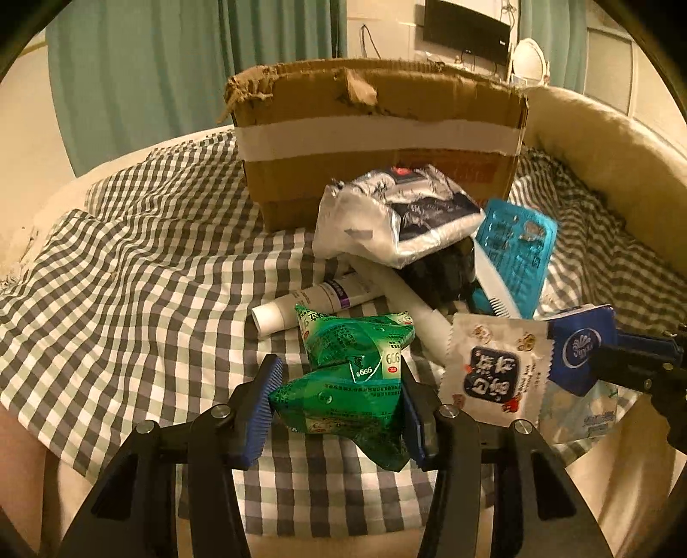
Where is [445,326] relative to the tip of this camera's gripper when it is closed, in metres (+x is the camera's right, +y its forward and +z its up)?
(0.074, 0.035, 0.011)

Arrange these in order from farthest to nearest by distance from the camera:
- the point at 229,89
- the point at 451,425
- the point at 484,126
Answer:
the point at 484,126 → the point at 229,89 → the point at 451,425

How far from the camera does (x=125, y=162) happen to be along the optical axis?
434 millimetres

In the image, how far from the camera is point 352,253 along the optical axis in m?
0.136

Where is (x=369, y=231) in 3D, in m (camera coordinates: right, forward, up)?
(0.017, 0.126, 0.029)

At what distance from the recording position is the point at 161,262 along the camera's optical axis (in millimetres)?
205

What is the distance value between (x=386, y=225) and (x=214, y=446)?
4.60 inches

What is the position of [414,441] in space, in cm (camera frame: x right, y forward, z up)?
(2.5, 7.1, -4.8)

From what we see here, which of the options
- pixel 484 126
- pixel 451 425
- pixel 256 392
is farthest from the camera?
pixel 484 126

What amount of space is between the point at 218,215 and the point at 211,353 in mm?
169

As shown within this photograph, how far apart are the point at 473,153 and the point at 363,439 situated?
0.760 feet

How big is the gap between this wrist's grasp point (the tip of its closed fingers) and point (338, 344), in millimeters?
29

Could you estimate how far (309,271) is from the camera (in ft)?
0.652

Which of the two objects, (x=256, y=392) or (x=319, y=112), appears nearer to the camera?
(x=256, y=392)

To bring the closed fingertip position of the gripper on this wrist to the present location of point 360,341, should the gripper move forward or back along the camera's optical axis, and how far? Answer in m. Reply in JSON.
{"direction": "back", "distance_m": 0.029}

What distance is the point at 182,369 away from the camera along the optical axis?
14.0 cm

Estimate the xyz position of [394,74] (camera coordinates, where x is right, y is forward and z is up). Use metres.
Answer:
(0.040, 0.129, 0.145)

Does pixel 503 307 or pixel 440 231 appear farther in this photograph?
pixel 503 307

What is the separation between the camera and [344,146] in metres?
0.174

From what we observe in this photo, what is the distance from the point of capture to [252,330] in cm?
16.9

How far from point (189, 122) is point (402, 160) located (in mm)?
1504

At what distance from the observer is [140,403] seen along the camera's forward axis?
0.399 ft

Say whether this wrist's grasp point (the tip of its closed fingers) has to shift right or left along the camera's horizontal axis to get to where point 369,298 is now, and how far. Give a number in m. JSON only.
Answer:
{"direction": "right", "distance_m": 0.025}

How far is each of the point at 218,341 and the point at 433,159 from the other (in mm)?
215

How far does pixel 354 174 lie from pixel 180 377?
7.63 inches

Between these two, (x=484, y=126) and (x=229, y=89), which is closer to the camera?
(x=229, y=89)

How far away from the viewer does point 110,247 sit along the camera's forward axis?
20.6 cm
